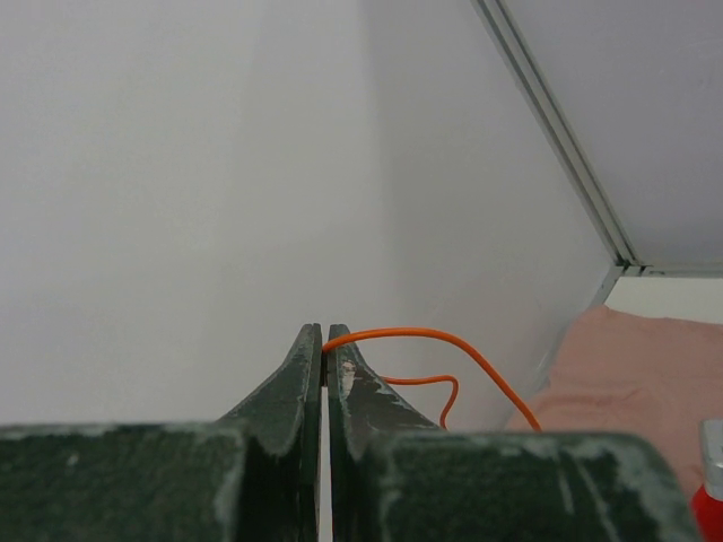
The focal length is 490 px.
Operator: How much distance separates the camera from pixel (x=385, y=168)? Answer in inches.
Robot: 25.4 inches.
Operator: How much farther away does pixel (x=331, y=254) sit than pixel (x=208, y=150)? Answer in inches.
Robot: 3.4 inches.
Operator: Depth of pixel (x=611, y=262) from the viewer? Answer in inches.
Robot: 36.4 inches.
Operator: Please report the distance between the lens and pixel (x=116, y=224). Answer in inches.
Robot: 18.4 inches.
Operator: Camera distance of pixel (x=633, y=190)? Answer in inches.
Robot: 32.4 inches.
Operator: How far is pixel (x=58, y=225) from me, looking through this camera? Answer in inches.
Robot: 17.2 inches.
